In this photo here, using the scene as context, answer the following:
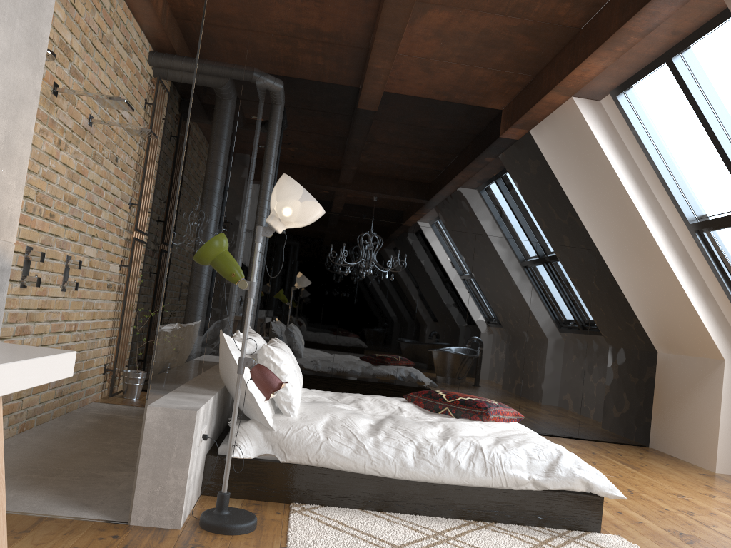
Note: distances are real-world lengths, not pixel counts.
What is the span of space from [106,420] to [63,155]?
1.93m

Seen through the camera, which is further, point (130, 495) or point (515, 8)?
point (515, 8)

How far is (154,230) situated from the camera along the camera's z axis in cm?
635

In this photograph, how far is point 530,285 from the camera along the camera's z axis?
668cm

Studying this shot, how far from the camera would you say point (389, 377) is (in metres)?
6.48

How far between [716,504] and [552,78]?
11.4 ft

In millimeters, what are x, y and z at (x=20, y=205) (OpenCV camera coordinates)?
(-1447, -289, 2654)

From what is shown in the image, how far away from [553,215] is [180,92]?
13.4ft

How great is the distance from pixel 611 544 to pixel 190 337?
2409mm

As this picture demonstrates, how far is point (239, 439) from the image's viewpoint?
3.16 meters

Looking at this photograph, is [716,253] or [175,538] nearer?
[175,538]

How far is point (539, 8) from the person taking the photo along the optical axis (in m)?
4.61

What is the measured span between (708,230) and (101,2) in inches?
198

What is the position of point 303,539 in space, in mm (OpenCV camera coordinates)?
(-262, 1128, 2685)

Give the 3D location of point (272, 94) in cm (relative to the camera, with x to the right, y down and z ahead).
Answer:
(-89, -171, 602)

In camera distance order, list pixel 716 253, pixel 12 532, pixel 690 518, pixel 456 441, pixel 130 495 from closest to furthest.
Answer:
pixel 12 532
pixel 130 495
pixel 456 441
pixel 690 518
pixel 716 253

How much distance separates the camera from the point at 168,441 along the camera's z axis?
2669 millimetres

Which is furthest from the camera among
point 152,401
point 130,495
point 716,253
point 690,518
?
point 716,253

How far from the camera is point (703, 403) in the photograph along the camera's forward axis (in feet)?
19.4

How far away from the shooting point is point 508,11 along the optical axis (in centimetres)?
470

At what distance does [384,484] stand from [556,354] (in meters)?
3.93

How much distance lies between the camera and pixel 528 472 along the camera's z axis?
332cm

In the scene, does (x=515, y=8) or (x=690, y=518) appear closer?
(x=690, y=518)
